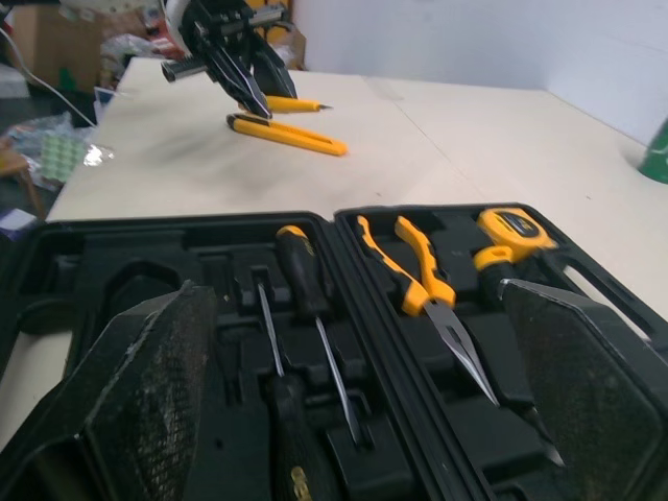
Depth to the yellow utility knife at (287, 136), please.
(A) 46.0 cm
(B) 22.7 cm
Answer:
A
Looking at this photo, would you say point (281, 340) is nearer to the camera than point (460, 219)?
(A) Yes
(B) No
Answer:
A
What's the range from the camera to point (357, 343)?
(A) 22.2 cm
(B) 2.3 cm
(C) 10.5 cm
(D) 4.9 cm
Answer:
A
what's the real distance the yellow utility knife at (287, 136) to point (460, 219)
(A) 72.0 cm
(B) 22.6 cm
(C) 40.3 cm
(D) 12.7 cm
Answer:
B
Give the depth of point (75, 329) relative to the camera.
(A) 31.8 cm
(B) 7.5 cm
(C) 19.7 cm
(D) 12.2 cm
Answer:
C
